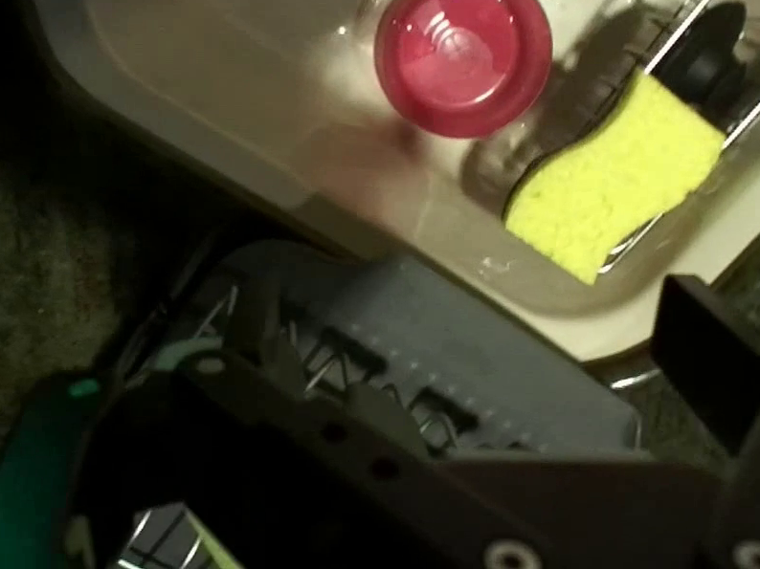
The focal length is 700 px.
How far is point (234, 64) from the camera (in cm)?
47.1
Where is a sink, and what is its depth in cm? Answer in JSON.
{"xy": [164, 43], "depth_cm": 42.2}
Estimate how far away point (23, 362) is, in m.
0.411
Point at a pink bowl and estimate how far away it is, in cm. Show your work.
Position in the image: (465, 53)
Endpoints: (373, 52), (551, 52)
Size in the image = 551 − 373 = 178 px
Physical size ≈ 13.0 cm
Depth = focal length × physical size ÷ size in the image = 700 × 13.0 ÷ 178 = 51.1 cm
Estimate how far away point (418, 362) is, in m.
0.371
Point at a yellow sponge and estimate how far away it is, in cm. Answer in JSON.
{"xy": [614, 177], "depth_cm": 40.8}
